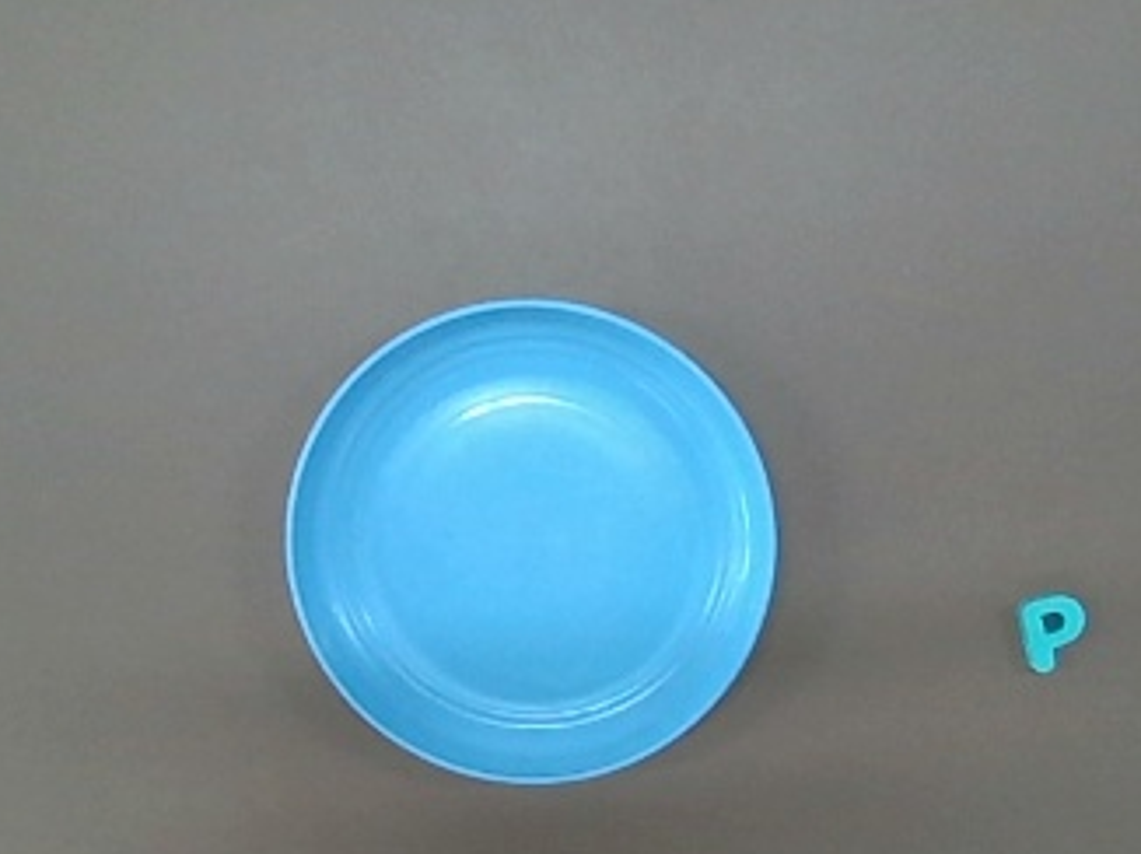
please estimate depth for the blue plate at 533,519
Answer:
56.3 cm
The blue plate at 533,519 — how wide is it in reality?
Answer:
19.7 cm
